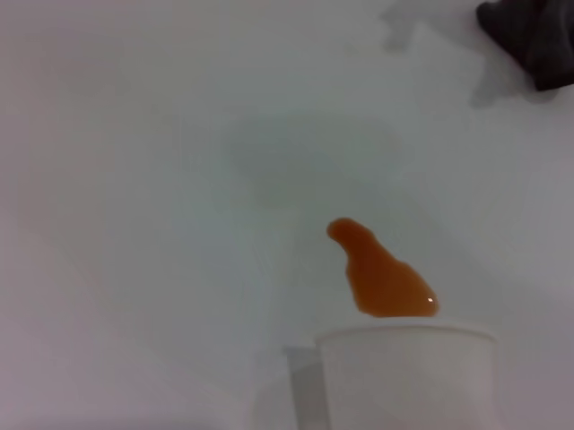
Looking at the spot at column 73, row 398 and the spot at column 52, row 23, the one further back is the spot at column 52, row 23.
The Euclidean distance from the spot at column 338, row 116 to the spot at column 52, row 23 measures 19.0 cm.
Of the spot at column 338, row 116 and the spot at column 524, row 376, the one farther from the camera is the spot at column 338, row 116.
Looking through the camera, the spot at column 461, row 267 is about 30.0 cm away.
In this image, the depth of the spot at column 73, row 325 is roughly 25.6 cm.
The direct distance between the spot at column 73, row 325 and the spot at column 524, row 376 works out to 21.9 cm.
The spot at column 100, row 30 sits 35.2 cm from the camera.
